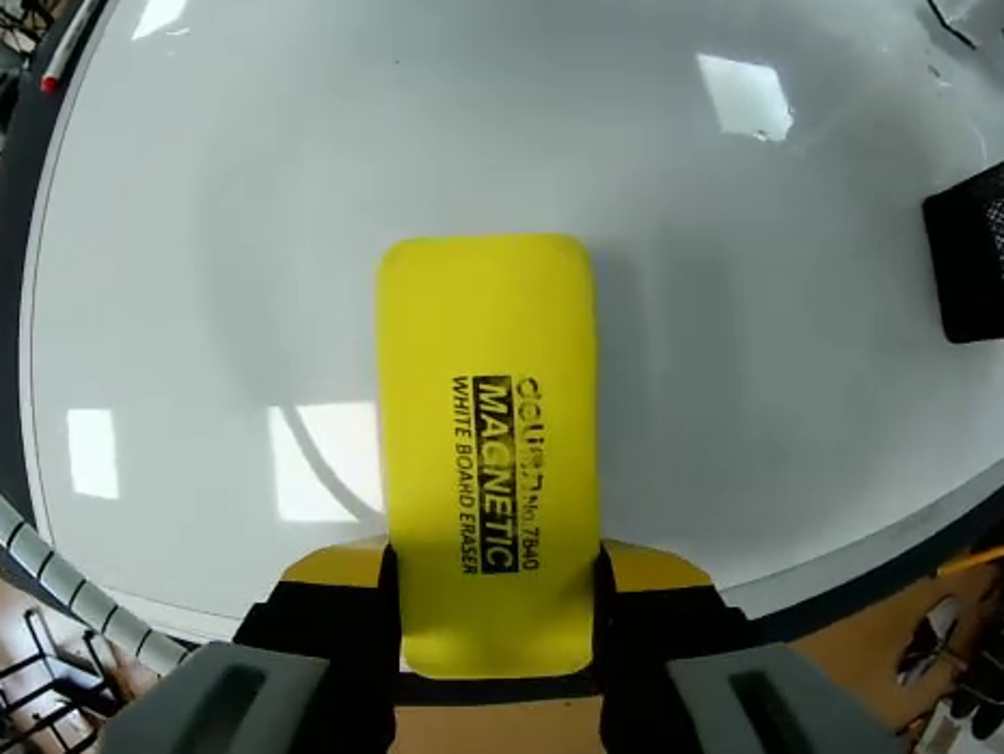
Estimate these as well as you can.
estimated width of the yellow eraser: 4.3 cm.
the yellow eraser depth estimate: 9.2 cm.
